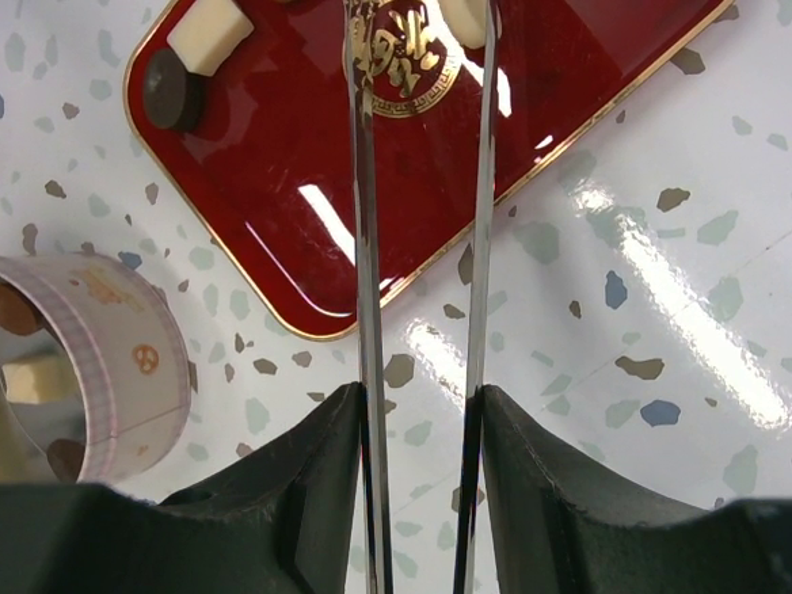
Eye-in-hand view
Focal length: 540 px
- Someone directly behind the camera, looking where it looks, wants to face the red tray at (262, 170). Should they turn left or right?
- left
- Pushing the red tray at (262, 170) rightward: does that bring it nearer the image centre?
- yes
